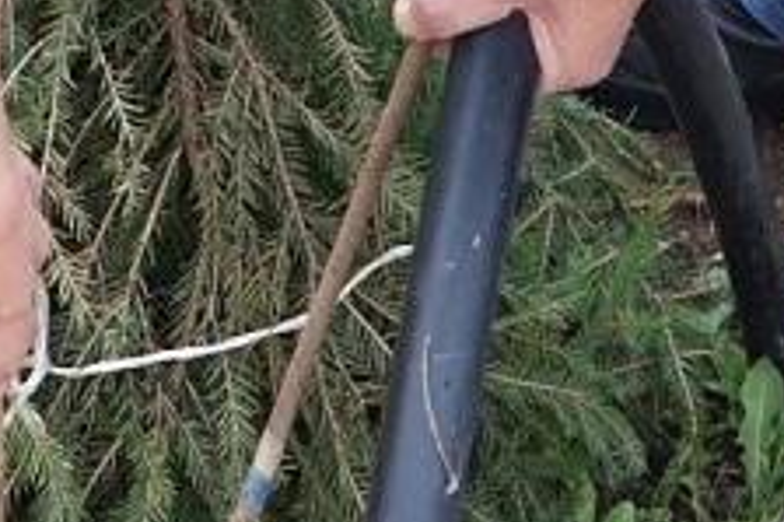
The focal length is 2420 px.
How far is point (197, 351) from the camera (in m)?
1.575
